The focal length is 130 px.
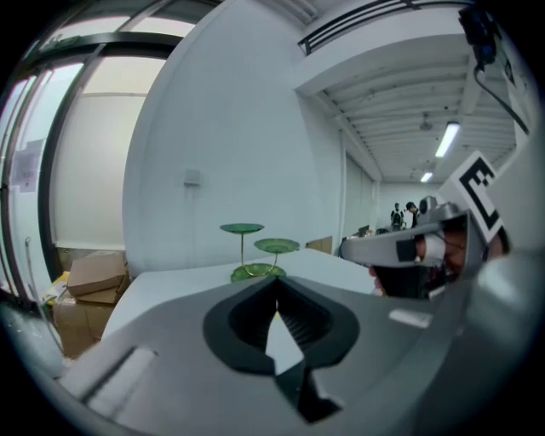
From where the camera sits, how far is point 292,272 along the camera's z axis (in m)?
0.649

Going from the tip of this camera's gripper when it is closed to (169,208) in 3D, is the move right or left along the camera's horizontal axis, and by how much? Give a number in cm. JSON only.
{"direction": "left", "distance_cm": 55.9}

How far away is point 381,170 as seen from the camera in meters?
3.793

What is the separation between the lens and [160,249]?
547 millimetres

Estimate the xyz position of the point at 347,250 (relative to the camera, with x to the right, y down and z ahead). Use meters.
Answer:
(0.079, 0.041, 0.125)

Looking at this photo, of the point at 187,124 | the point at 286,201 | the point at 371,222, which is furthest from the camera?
the point at 371,222

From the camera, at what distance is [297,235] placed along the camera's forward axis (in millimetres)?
1235

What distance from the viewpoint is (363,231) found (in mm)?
3639

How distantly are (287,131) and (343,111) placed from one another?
56.50 inches

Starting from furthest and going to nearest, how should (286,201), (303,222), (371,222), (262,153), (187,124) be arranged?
(371,222) → (303,222) → (286,201) → (262,153) → (187,124)

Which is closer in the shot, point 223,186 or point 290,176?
point 223,186

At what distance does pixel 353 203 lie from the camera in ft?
9.329

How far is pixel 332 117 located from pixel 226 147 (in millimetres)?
1687

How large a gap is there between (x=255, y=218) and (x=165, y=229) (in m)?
0.574

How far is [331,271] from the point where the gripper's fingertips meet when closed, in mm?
685

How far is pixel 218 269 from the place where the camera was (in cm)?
62.4

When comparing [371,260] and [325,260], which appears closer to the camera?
[371,260]

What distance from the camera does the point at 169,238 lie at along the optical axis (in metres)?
0.579

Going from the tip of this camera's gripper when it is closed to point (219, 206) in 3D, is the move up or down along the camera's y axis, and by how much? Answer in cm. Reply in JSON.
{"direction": "up", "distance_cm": 9.5}

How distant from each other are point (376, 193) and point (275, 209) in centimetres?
567.7

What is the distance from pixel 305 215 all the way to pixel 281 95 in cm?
121.0

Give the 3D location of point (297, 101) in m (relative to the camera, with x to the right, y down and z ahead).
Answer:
(0.263, -1.201, 1.112)

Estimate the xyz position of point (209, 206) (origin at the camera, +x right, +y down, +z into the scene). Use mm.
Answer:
(-374, -40, 715)

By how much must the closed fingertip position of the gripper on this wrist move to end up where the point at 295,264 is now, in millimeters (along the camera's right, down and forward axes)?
(125, 258, 633)

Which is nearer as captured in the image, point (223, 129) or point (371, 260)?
point (371, 260)

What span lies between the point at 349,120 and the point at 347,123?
16.3 cm

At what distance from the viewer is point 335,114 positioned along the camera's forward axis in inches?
57.20
